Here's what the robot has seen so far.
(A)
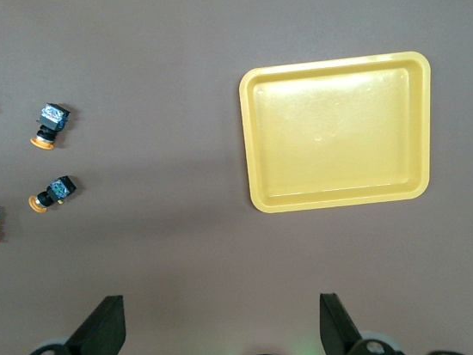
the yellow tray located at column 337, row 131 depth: 62 cm
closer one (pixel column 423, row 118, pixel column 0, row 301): Pixel column 423, row 118
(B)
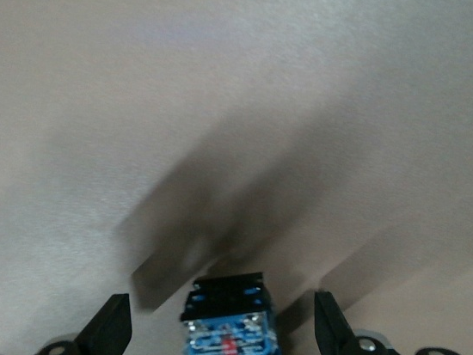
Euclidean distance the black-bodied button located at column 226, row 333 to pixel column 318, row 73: 10 cm
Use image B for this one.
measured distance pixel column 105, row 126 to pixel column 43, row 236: 6 cm
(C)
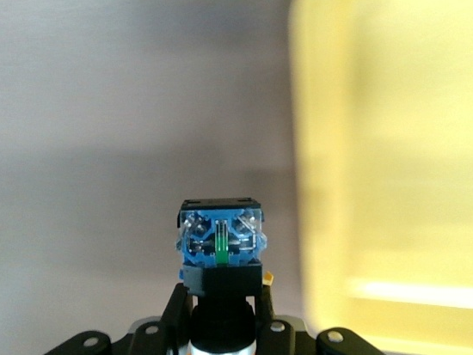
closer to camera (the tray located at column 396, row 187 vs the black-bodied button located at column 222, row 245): The black-bodied button
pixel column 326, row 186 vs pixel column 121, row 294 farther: Pixel column 121, row 294
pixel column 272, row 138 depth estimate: 21 cm
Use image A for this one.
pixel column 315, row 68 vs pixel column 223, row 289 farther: Pixel column 223, row 289
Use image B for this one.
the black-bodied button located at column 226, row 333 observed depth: 12 cm
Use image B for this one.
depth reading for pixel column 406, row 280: 15 cm
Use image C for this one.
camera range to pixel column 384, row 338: 24 cm
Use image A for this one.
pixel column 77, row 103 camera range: 63 cm
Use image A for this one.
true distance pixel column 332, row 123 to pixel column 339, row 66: 10 cm
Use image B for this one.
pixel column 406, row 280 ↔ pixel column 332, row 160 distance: 7 cm
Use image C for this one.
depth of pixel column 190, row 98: 21 cm
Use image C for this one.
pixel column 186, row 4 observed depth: 18 cm
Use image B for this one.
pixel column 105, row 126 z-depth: 14 cm
